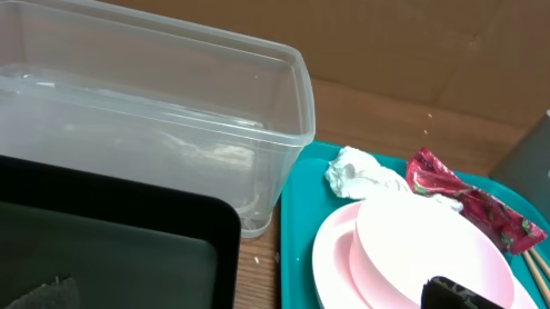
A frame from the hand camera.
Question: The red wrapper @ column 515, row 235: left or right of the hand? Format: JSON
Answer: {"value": "right"}

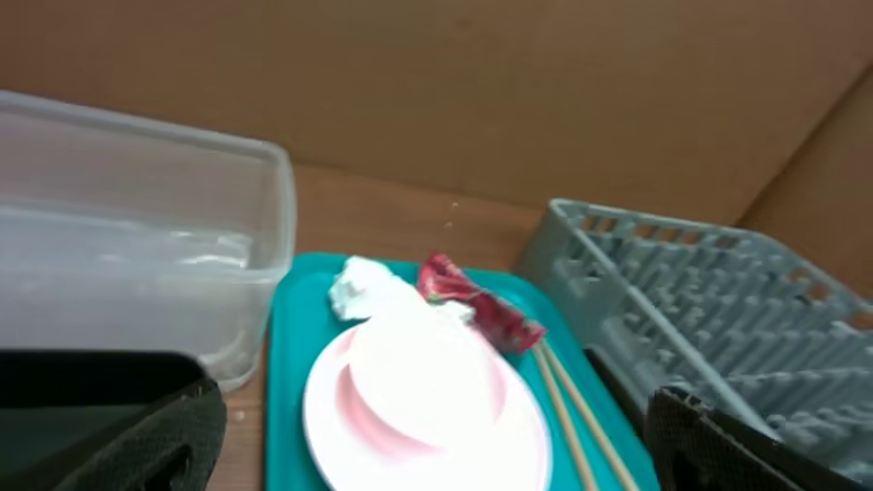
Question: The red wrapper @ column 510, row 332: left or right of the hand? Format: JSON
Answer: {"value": "right"}

